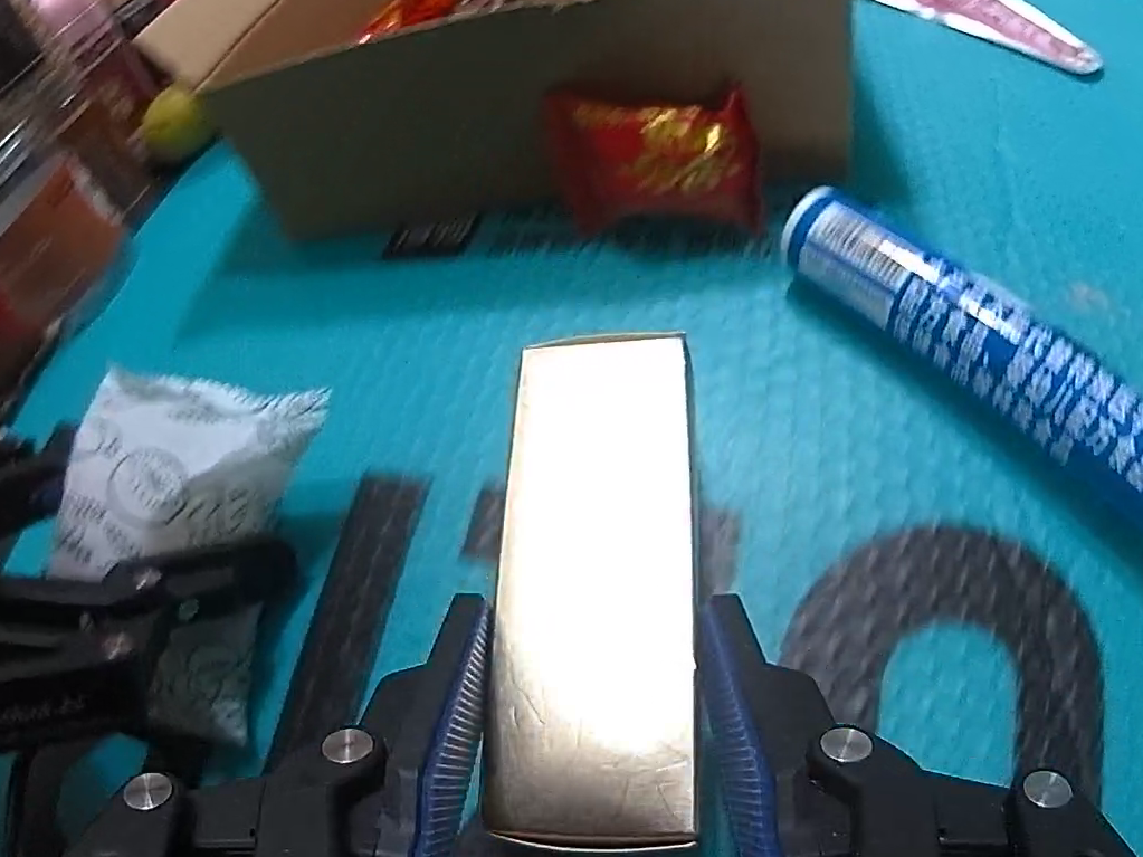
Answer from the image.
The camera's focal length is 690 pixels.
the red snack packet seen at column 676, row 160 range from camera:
19.3 centimeters
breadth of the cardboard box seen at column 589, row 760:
3.5 centimeters
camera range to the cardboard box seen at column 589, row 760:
10.3 centimeters
